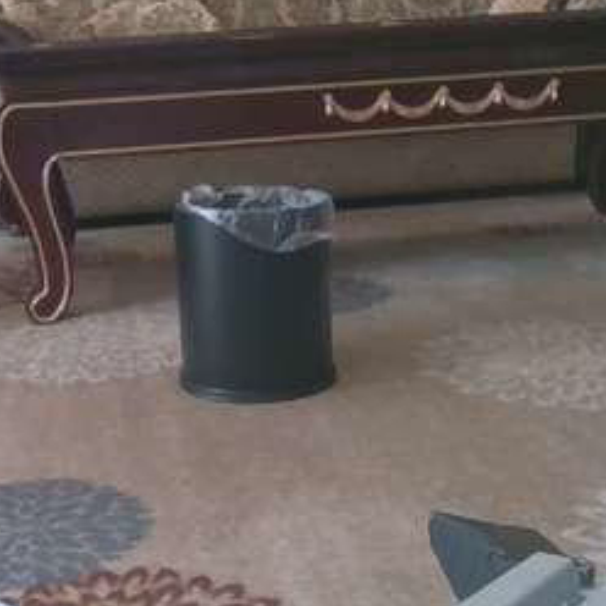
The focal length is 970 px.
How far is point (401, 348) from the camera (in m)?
1.514
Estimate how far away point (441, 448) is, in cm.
110.9
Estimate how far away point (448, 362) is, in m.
1.424
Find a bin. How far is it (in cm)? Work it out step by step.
Location: (255, 292)
Edge pixels: (253, 186), (256, 401)
Size in the image = √((256 − 253)² + (401 − 186)²) = 215 px
Actual size ≈ 29.6 cm
Distance from the camera = focal length × actual size ÷ size in the image = 970 × 29.6 ÷ 215 = 133.5 cm
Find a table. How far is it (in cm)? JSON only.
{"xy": [426, 81], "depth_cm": 180.0}
